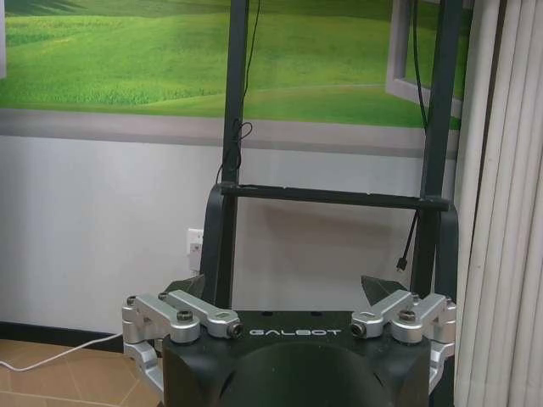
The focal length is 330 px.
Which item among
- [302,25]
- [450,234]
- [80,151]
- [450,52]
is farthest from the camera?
[80,151]

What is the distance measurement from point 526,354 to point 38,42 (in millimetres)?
1613

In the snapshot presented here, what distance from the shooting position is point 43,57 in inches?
39.85

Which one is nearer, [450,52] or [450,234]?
[450,234]

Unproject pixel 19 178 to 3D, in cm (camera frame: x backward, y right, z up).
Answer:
(-106.0, -79.2, 9.1)

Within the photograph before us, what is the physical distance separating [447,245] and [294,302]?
0.49 meters

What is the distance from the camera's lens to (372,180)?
966mm

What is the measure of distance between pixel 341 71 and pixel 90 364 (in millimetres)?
1153

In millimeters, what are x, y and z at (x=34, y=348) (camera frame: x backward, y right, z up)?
(-1073, -754, -460)

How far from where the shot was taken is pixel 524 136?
2.567ft

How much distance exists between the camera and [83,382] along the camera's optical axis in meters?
0.93

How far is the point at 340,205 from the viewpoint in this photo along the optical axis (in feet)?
3.22

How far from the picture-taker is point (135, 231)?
1.04 metres

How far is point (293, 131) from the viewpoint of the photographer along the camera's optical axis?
3.186 feet

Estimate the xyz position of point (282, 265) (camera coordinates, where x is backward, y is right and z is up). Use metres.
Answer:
(-1.016, 0.050, -0.181)

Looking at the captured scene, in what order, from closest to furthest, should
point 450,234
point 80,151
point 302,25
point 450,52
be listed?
point 450,234, point 450,52, point 302,25, point 80,151

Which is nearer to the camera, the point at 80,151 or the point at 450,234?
the point at 450,234

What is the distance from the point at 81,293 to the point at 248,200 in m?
0.63

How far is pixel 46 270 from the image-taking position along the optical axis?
1087 millimetres

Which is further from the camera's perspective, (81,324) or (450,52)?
(81,324)

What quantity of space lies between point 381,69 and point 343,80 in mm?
110

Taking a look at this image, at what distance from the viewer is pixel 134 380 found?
0.95m

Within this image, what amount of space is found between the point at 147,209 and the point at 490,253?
956 millimetres
